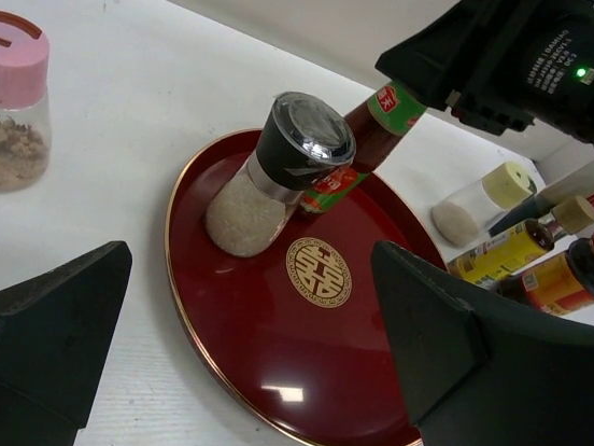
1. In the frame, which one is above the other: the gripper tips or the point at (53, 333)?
the gripper tips
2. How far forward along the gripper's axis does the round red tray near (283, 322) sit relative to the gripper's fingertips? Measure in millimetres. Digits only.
57
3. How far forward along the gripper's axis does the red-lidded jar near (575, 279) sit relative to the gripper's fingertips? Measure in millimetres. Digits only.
123
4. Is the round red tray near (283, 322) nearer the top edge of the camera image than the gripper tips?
no
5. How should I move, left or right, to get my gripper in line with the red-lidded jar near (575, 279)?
right
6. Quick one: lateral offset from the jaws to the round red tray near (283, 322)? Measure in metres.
right: 0.022
